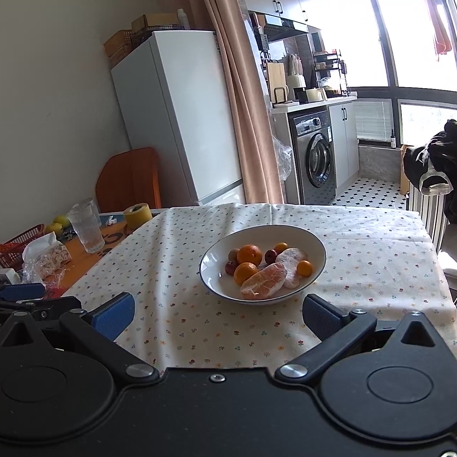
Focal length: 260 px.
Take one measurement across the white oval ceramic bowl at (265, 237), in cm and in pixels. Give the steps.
Actual size ≈ 20.1 cm
Edge pixels: (199, 271), (325, 258)
Size in pixels = sqrt((325 - 199)^2 + (271 - 258)^2) = 127 px
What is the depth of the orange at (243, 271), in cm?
41.2
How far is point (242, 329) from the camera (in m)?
0.338
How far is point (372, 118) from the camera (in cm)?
227.2
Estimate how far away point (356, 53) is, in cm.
199.9
